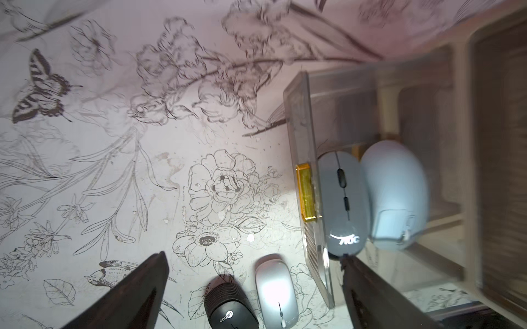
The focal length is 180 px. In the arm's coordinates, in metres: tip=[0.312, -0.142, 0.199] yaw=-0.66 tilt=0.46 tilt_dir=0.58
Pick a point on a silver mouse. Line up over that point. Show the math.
Silver mouse: at (277, 297)
Where the gripper would land: (235, 191)
Offset right in the image: about 0.059 m
Offset up in the image: about -0.146 m
Image right, in the arm's axes = (cos(yaw), sin(yaw)) = (cos(-0.66), sin(-0.66)) = (0.790, -0.613)
Image up, in the arm's axes = (-sin(yaw), cos(yaw)) = (0.613, 0.790)
Move = offset right * image right + offset up * image up = 0.059 * (0.790, -0.613) + (-0.146) * (0.613, 0.790) = (-0.043, -0.152) m
Goal = tip + move = (0.312, -0.142) + (-0.043, -0.152) = (0.269, -0.294) m
Distance to move = sqrt((-0.043)^2 + (-0.152)^2) = 0.158 m
Lined up before the move (within 0.02 m)? 0.158 >= 0.02, so no
